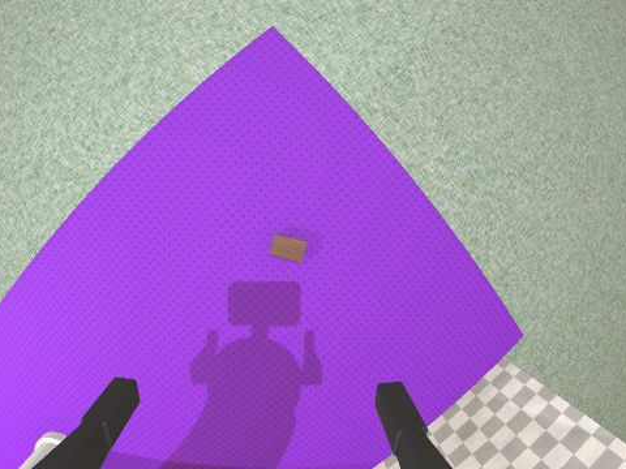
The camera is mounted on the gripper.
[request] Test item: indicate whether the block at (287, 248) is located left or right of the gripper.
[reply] Pretty sure it's right.
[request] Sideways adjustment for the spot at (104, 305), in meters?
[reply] Approximately 0.206 m left.
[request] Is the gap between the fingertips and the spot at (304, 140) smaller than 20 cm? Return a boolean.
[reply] False
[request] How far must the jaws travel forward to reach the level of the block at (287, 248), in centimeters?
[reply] I'd say 28.5 cm.
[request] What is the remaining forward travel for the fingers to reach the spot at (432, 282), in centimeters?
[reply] That'd be 30.2 cm.
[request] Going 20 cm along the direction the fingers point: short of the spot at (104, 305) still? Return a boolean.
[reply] True
